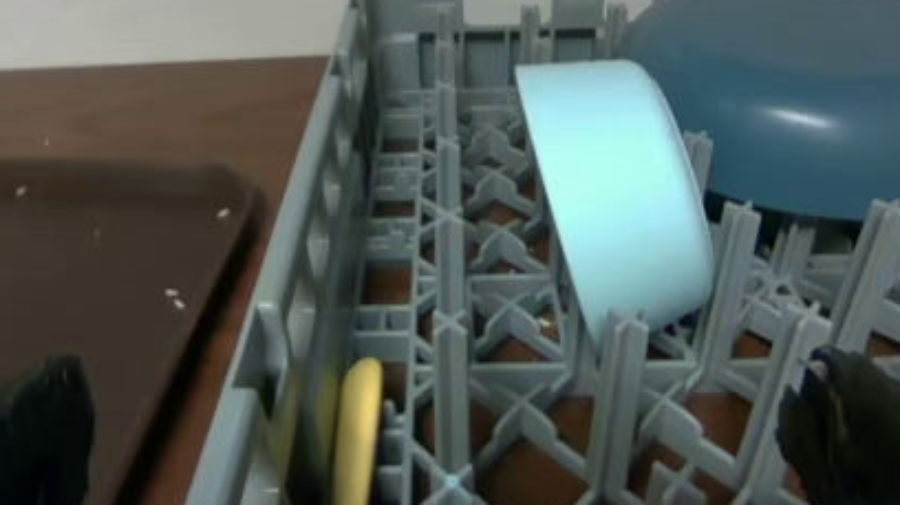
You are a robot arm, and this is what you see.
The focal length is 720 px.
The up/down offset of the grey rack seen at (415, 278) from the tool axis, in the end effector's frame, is 126 mm down.
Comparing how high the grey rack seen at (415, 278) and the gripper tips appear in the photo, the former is higher.
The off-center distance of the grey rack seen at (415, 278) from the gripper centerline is 8 mm left.
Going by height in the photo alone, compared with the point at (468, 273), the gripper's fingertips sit lower.
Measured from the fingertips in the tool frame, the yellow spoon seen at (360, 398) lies 27 mm left, 123 mm down and 132 mm forward.
